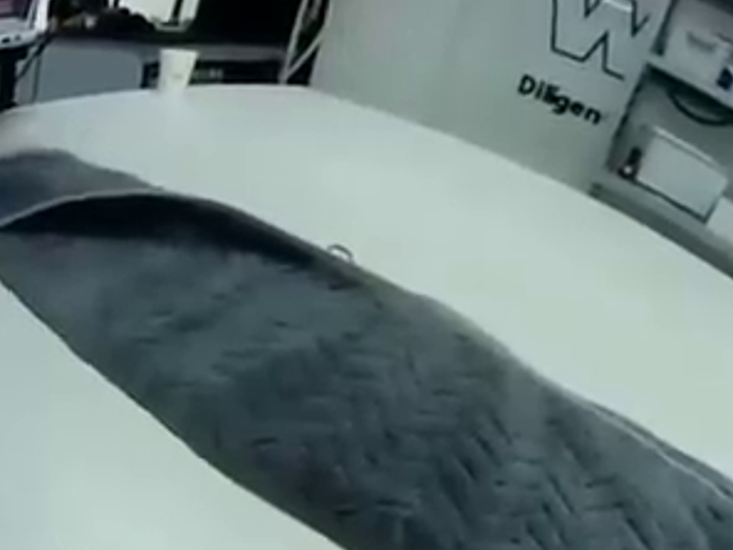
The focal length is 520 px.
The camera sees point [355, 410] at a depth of 24.6 cm.
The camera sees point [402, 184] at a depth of 65.1 cm.
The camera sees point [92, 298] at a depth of 27.7 cm.
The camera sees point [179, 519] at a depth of 17.4 cm.
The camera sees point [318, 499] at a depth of 19.3 cm.
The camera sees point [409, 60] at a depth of 274.3 cm.
